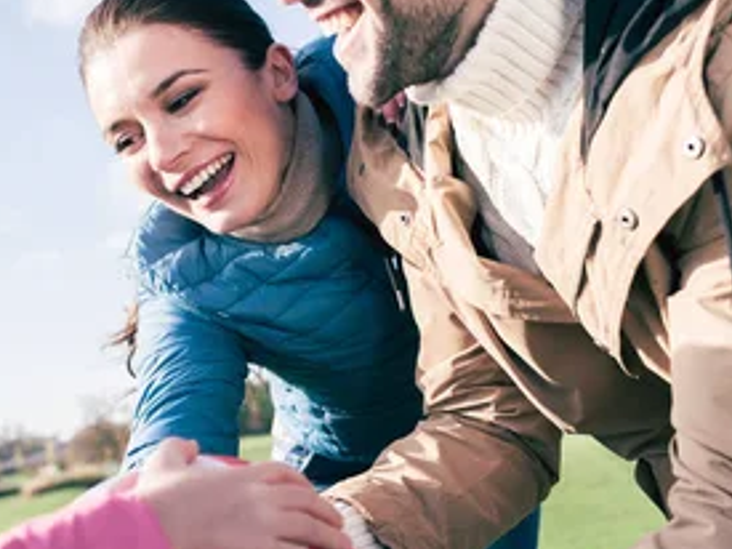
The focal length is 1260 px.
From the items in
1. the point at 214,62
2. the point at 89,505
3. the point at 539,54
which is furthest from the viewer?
the point at 214,62

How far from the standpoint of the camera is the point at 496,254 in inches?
93.9

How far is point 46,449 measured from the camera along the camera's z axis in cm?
2199

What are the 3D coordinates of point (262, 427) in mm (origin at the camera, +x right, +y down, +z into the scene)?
(-1671, 2469, 20384)

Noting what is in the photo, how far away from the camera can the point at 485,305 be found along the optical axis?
232 centimetres

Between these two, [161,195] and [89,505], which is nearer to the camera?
[89,505]

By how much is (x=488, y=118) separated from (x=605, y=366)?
1.70 ft

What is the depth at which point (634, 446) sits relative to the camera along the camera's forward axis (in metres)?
2.48

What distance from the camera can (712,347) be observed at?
1827mm

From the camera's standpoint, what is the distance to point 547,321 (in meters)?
2.31

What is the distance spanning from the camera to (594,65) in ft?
6.58

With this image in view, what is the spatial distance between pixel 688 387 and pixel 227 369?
4.70 ft

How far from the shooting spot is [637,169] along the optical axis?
189cm

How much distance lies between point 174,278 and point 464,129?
97 cm

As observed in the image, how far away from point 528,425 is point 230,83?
3.39 ft

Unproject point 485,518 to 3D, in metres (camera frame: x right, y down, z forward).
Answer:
(0.24, 0.48, 2.49)

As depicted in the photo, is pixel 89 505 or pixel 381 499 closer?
pixel 89 505

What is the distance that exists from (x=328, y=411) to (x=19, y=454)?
69.7 ft

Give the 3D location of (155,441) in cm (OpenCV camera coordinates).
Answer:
(-47, 38, 286)

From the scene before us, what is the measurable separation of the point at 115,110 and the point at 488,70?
1.07 metres

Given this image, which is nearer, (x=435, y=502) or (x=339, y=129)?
(x=435, y=502)

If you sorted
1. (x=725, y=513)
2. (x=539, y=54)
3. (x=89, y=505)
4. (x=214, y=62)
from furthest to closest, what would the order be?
(x=214, y=62), (x=539, y=54), (x=725, y=513), (x=89, y=505)

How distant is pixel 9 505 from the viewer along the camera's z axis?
597 inches
